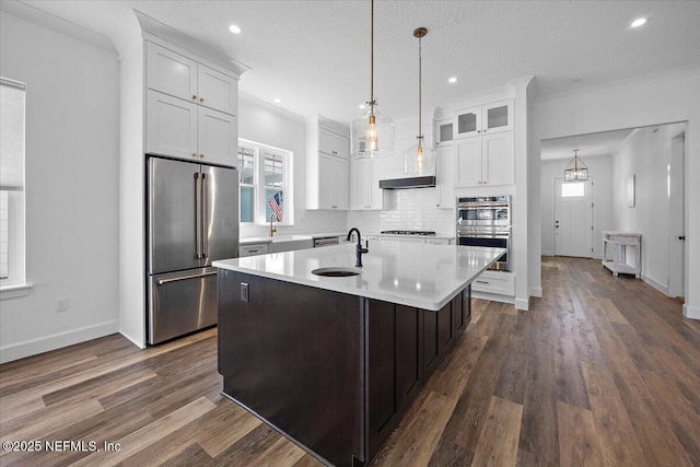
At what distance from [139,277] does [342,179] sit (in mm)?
3859

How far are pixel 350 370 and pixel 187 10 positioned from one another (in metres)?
3.10

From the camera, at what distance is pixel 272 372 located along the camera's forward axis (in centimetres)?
176

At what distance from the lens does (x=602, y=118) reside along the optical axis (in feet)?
13.6

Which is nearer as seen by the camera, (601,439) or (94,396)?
(601,439)

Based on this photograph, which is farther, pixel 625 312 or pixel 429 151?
pixel 625 312

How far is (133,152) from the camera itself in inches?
114

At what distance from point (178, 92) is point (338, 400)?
3.12 meters

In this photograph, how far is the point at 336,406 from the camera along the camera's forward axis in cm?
147

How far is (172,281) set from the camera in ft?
9.64

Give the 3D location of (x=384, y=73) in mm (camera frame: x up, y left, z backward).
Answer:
(1962, -423, -3750)

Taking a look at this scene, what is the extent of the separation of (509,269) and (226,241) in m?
3.67

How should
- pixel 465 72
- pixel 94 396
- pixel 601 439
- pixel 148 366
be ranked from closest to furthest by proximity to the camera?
pixel 601 439, pixel 94 396, pixel 148 366, pixel 465 72

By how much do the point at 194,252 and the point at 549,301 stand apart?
472 centimetres

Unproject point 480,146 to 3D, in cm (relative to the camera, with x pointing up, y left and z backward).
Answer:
(127, -190, -443)

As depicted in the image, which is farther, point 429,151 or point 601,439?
point 429,151

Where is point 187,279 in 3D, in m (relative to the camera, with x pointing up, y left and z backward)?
(-0.46, 1.63, -3.06)

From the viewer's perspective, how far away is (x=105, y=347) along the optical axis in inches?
112

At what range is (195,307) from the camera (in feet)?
10.3

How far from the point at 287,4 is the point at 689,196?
5048mm

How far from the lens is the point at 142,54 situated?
2.75 metres

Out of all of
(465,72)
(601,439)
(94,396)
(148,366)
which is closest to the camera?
(601,439)

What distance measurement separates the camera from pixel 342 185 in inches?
233
